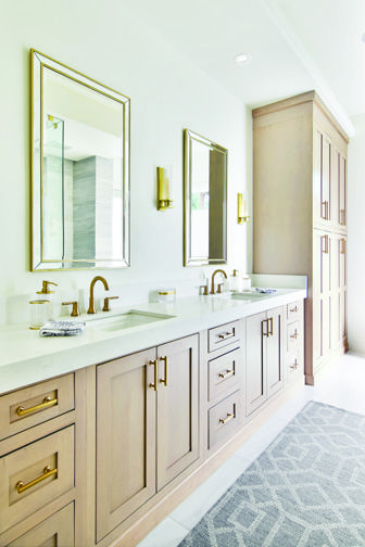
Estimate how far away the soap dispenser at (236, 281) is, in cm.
292.2
